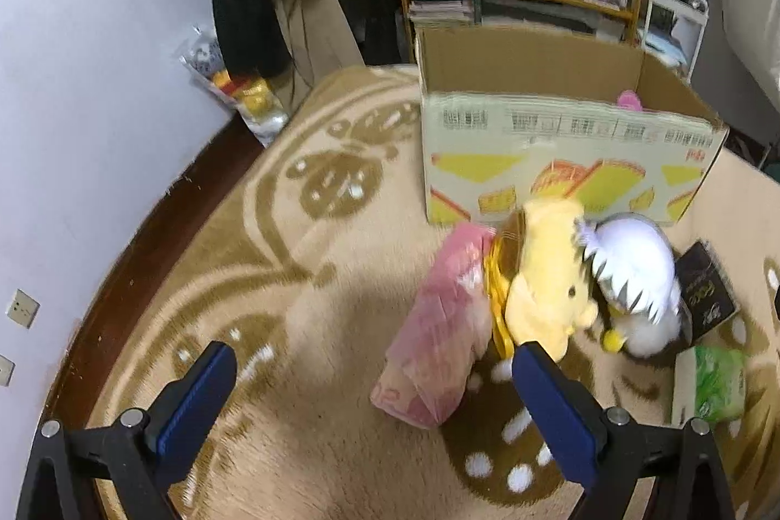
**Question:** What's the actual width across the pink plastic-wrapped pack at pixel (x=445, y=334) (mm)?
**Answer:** In reality, the pink plastic-wrapped pack at pixel (x=445, y=334) is 52 mm wide.

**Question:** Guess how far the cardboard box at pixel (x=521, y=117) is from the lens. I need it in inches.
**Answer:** Looking through the camera, the cardboard box at pixel (x=521, y=117) is about 6.6 in away.

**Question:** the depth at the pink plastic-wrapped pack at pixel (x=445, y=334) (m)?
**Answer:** The pink plastic-wrapped pack at pixel (x=445, y=334) appears at a camera distance of 0.183 m.

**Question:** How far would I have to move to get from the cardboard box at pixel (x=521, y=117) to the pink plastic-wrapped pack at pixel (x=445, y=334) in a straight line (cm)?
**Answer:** Measured point to point, the cardboard box at pixel (x=521, y=117) and the pink plastic-wrapped pack at pixel (x=445, y=334) are 13.1 cm apart.

